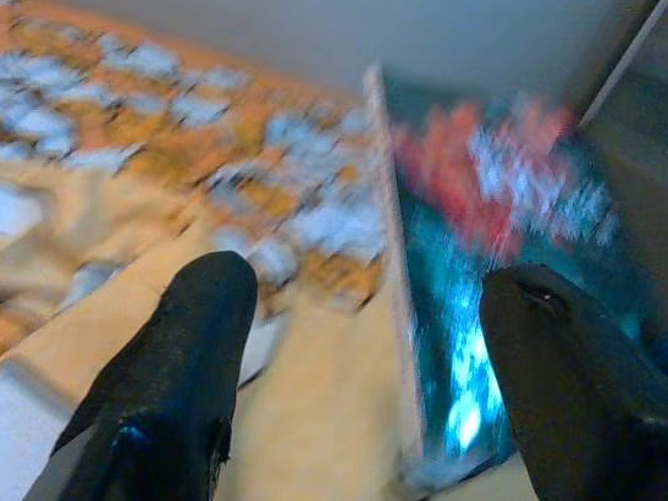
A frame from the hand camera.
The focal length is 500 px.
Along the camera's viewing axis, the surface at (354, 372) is 46 cm out.
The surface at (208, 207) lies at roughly 60 cm from the camera.
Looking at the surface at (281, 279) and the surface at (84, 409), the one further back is the surface at (281, 279).
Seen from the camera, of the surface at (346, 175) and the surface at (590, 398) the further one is the surface at (346, 175).
